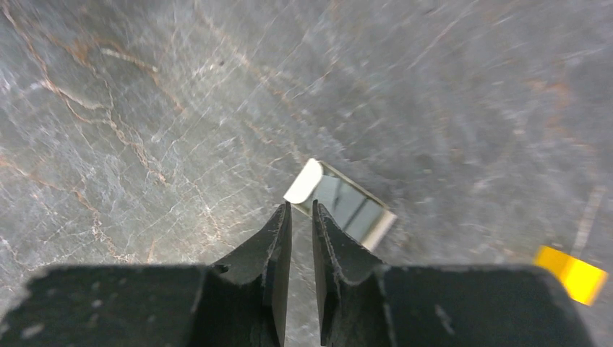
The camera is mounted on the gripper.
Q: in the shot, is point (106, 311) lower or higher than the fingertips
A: In the shot, point (106, 311) appears lower than the fingertips.
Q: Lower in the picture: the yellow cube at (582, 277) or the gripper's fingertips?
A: In the picture, the yellow cube at (582, 277) appears lower than the gripper's fingertips.
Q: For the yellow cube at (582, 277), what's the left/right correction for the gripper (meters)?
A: 0.181 meters right or so.
